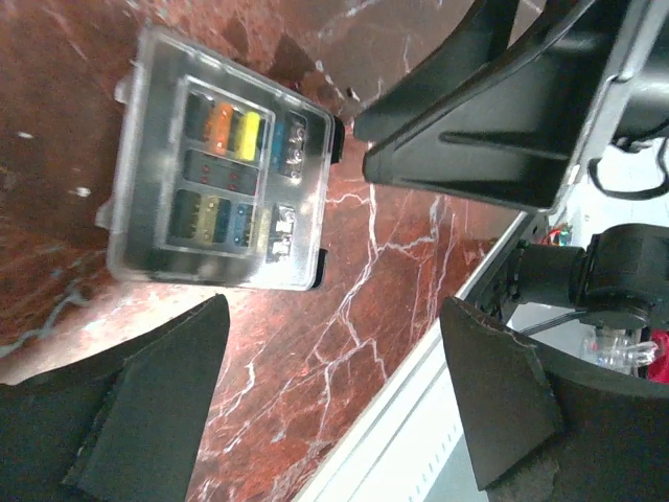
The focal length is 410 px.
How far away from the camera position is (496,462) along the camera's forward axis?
10.1 centimetres

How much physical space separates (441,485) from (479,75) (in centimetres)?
35.5

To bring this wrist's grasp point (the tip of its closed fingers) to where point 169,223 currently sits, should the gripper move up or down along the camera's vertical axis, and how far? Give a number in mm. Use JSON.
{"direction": "up", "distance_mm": 28}

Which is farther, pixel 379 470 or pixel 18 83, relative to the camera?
pixel 379 470

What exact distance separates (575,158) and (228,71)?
0.444 ft

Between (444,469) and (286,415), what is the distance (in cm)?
21.2

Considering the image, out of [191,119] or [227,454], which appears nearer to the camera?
[191,119]

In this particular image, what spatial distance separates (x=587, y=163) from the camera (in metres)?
0.160

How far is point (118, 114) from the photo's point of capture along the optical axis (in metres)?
0.157

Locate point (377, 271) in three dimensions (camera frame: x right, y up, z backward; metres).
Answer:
(0.029, -0.013, -0.280)

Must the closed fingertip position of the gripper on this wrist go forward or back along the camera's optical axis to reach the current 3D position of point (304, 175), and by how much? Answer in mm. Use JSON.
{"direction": "forward", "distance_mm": 34}

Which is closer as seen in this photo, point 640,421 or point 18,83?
point 640,421

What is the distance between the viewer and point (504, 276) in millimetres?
404

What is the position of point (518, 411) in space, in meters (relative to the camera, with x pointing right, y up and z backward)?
(0.040, -0.035, -0.088)

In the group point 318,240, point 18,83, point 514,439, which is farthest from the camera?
point 318,240

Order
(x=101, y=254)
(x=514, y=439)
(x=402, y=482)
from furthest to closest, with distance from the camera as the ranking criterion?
(x=402, y=482)
(x=101, y=254)
(x=514, y=439)

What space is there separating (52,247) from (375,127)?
16.2 centimetres

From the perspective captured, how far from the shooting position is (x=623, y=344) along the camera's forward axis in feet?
2.136

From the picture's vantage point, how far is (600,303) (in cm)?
33.7

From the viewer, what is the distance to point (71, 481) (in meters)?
0.067

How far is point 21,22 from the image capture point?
0.442ft

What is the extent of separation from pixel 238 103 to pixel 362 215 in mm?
122

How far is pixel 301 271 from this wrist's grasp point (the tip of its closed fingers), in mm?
38

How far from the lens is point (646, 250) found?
327 mm

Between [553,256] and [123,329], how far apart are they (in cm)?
36.7

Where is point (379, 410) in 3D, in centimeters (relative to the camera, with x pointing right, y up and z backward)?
(3.2, -11.4, -29.4)

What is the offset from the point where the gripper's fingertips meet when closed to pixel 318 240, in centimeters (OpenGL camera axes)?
(-0.2, 2.4, -4.2)
